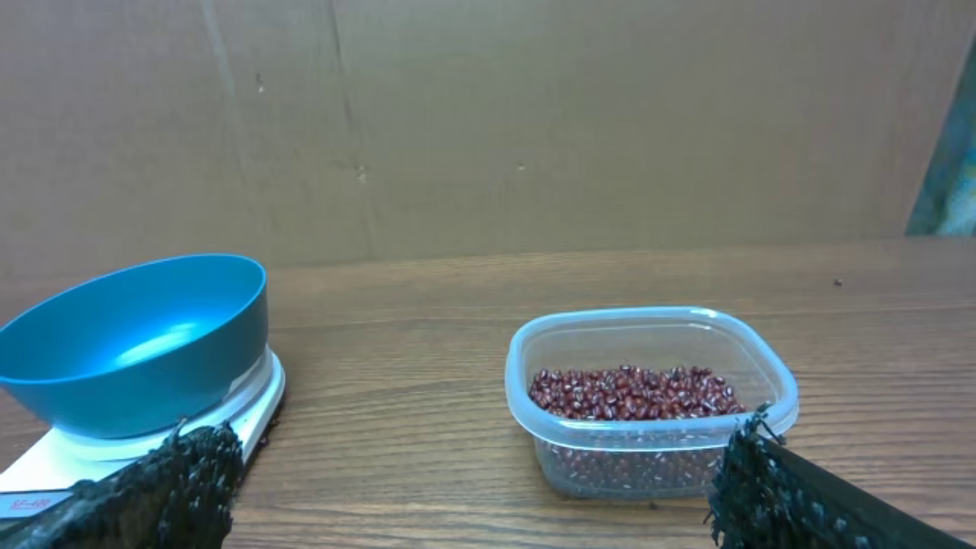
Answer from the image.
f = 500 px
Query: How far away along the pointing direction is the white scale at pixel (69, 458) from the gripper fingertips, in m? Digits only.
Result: 0.169
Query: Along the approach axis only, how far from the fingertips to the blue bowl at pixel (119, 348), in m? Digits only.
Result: 0.255
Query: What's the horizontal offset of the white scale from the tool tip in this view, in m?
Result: 0.274 to the left
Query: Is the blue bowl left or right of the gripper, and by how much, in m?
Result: 0.290 to the left
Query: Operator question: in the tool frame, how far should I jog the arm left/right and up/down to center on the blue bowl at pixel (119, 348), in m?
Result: 0.290 to the left / 0.145 down
